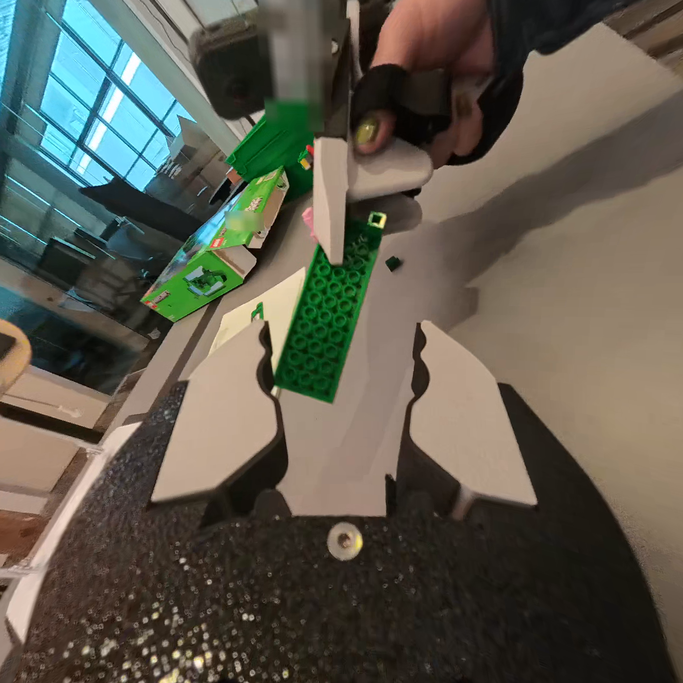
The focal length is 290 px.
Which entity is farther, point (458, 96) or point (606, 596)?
point (458, 96)

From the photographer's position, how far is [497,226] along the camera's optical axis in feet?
0.699

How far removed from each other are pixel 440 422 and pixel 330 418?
0.140 m

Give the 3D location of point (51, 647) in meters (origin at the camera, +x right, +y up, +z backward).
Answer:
(-0.042, -0.044, -0.041)

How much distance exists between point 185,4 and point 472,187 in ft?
15.276

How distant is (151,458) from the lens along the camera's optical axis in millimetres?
67

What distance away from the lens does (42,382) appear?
2.797m

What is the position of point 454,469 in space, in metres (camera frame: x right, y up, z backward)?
(0.026, -0.029, -0.065)

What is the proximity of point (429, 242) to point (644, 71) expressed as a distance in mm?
186

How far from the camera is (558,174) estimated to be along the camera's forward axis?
0.205 m

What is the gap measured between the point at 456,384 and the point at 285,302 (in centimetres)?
28.8

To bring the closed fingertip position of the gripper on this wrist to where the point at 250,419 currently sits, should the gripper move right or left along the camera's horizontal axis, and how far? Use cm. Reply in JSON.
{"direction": "left", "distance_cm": 2.4}

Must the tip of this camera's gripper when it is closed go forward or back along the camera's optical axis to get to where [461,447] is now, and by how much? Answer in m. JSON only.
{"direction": "back", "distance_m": 0.074}

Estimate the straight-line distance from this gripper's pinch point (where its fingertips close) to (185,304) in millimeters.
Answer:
530

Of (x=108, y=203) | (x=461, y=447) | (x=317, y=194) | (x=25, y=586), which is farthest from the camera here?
(x=108, y=203)

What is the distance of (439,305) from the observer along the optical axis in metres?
0.206

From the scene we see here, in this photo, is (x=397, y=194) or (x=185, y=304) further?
(x=185, y=304)

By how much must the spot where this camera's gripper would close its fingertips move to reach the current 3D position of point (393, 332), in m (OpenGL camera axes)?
(0.040, -0.002, -0.074)

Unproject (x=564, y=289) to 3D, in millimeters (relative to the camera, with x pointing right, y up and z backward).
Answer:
(123, 29, -158)

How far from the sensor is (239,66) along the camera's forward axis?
0.575 ft

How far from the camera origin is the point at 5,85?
3.385 metres

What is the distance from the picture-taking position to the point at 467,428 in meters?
0.075

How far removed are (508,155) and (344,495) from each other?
0.305 meters

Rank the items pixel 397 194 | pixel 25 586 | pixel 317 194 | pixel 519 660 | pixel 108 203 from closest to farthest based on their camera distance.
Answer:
pixel 519 660
pixel 317 194
pixel 397 194
pixel 25 586
pixel 108 203

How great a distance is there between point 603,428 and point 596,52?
1.135ft

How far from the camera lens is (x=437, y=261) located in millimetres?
232

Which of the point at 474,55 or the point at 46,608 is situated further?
the point at 474,55
